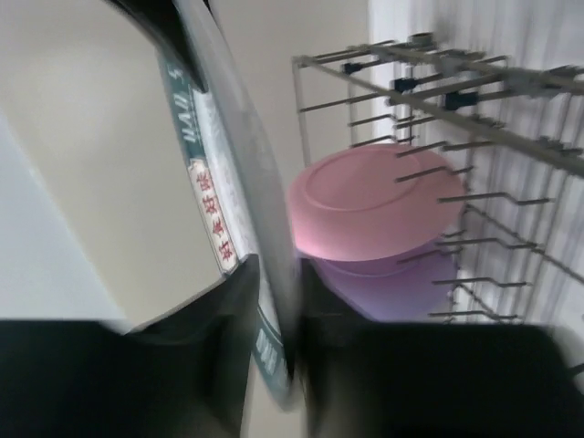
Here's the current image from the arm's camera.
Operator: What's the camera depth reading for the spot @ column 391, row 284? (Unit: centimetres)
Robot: 36.0 cm
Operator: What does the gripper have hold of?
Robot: It is holding a white plate with a teal band and red characters on it.
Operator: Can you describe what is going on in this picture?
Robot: A dark gripper holds a white plate edge-on, with a teal band and red characters showing on one face. Next to it is a metal wire rack with a pink bowl and a purple bowl in it. The surface on the left is plain and pale.
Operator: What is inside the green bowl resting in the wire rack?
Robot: The bowls there are pink and purple, not green.
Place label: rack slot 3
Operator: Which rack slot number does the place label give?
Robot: Slot 3
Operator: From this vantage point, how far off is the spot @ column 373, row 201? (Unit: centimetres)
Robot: 32.4 cm
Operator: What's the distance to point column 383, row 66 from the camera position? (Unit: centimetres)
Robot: 52.6 cm
